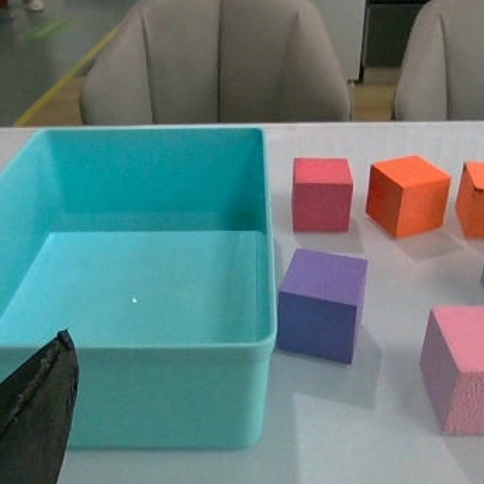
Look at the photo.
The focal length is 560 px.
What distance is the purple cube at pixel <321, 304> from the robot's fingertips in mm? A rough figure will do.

313

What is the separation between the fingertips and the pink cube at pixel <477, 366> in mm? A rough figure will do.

290

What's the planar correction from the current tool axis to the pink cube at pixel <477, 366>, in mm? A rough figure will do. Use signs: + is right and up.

(138, -187)

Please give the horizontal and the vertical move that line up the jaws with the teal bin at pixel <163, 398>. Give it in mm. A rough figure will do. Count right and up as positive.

(-54, -195)

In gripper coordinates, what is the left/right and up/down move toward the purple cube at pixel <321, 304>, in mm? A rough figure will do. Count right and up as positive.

(50, -194)

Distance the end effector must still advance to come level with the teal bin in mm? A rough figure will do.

156

